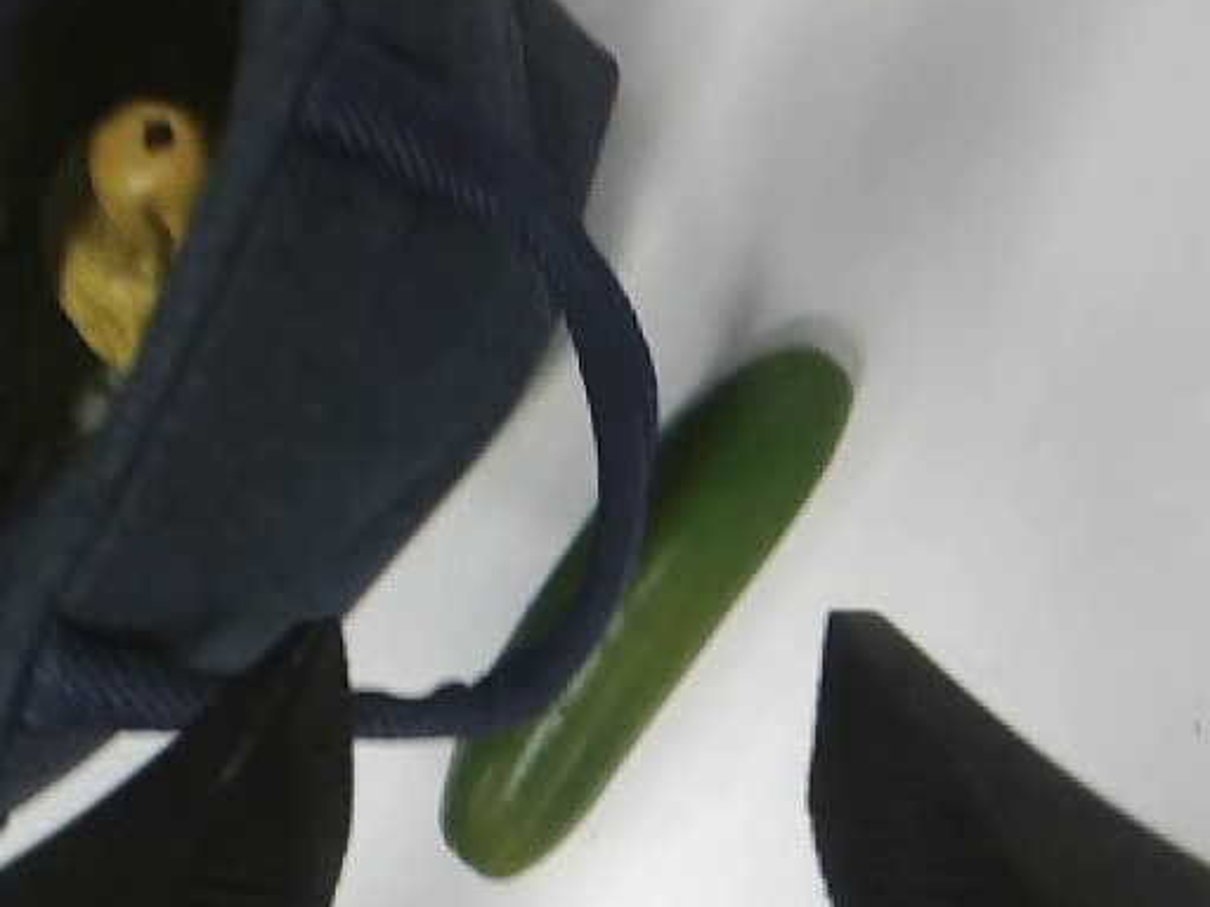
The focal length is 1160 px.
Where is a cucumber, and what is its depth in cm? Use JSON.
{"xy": [660, 603], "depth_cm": 31.5}
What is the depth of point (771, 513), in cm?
31.6
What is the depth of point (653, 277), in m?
0.355
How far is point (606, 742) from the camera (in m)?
0.315
